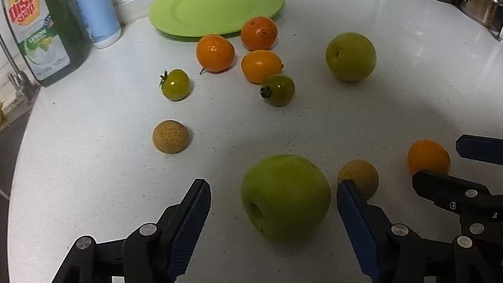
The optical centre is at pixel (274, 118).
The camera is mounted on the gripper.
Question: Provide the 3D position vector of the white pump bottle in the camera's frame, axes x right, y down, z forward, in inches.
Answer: (-10.9, -6.9, 10.5)

